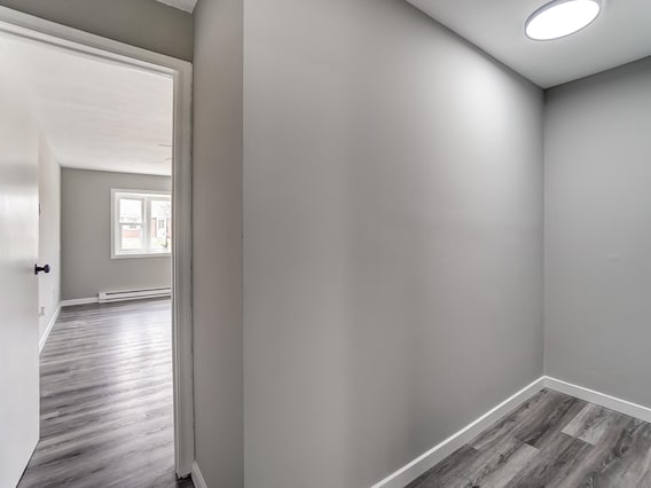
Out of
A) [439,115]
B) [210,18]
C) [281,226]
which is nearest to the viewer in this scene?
[281,226]

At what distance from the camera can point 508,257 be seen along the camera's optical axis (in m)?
2.23

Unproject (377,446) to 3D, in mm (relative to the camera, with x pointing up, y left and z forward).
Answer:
(-978, -255, 1478)

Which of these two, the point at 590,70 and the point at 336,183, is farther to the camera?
the point at 590,70

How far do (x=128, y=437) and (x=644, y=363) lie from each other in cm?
364

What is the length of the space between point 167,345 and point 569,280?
4253mm

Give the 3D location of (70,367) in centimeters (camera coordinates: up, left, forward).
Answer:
(-124, 255, 321)

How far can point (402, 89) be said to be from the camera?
1.57 m

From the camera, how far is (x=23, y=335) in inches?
72.6

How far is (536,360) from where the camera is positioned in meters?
2.53

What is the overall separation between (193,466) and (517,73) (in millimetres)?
3422

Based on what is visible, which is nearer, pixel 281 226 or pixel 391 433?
pixel 281 226

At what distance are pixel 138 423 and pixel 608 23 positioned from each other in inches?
157

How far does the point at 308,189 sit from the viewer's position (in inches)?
49.0

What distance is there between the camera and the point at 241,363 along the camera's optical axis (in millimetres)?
1109

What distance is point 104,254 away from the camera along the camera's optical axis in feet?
20.7

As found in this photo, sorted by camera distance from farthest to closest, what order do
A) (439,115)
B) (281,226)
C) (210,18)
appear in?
(439,115)
(210,18)
(281,226)

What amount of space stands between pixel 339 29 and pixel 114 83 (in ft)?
7.18

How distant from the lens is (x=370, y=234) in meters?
1.44

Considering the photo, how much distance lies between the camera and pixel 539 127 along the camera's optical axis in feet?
8.32

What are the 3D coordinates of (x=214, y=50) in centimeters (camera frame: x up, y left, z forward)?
(84, 48, 136)

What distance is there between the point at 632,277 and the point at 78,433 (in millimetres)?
4062
